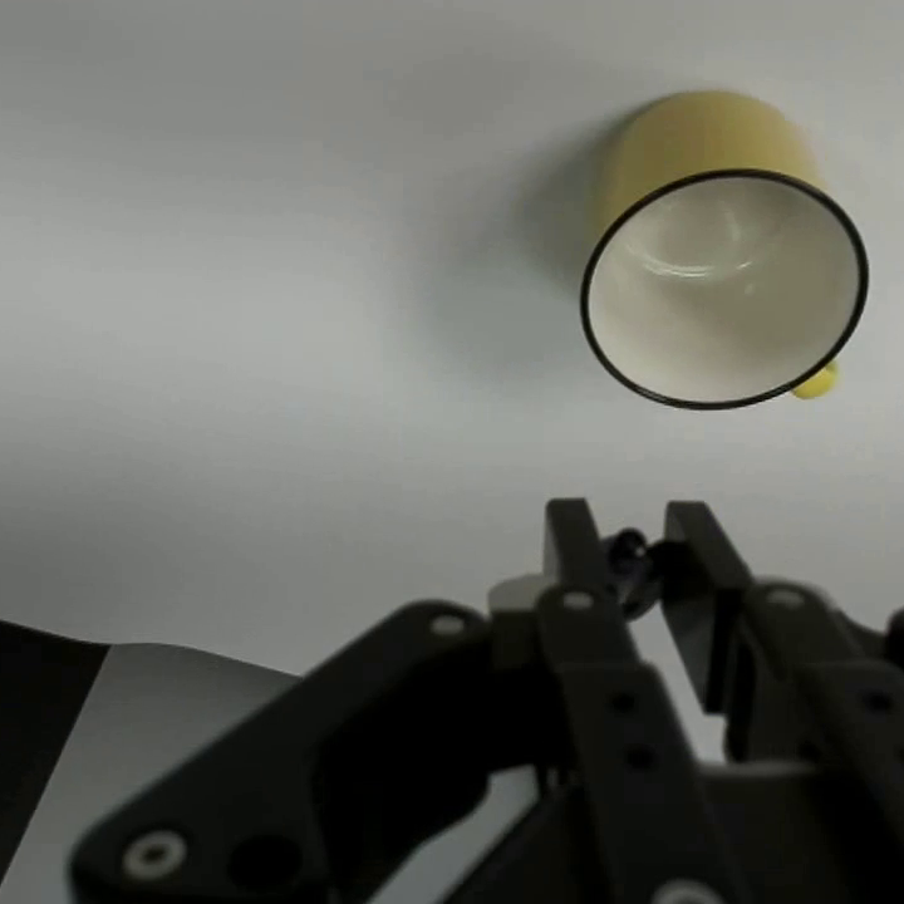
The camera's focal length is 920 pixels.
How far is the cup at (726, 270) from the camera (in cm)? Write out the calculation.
Actual size ≈ 11.6 cm
Endpoints: (705, 408), (753, 99)
Size in the image = √((753 − 705)² + (408 − 99)²) = 313 px
Depth = focal length × actual size / size in the image = 920 × 11.6 / 313 = 34.1 cm
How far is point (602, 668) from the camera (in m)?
0.104
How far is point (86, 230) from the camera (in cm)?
42.7
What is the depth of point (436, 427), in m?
0.488
